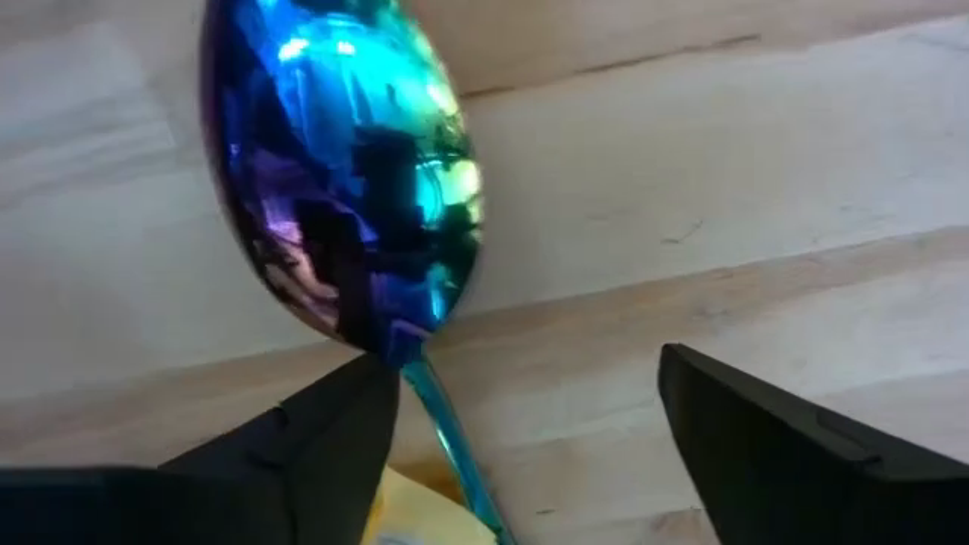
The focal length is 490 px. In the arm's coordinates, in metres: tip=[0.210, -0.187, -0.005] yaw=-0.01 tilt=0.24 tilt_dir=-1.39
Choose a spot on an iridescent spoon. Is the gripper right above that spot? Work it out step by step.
Iridescent spoon: at (348, 180)
Where the gripper would land: (530, 340)
Gap right in the picture ≈ -0.029 m
Gap up in the picture ≈ 0.050 m
Picture right, in the arm's axes = (cos(yaw), sin(yaw)) = (cos(-0.01), sin(-0.01)) = (1.000, -0.010)
Picture up, in the arm's axes = (-sin(yaw), cos(yaw)) = (0.010, 1.000)
Move = gap right × picture right + gap up × picture up = -0.029 × (1.000, -0.010) + 0.050 × (0.010, 1.000) = (-0.029, 0.050) m
New position = tip + move = (0.210, -0.187) + (-0.029, 0.050) = (0.181, -0.137) m
Length of the move = √((-0.029)² + 0.050²) = 0.058 m
Lined up (within 0.02 m)? 0.058 ≥ 0.02, so no
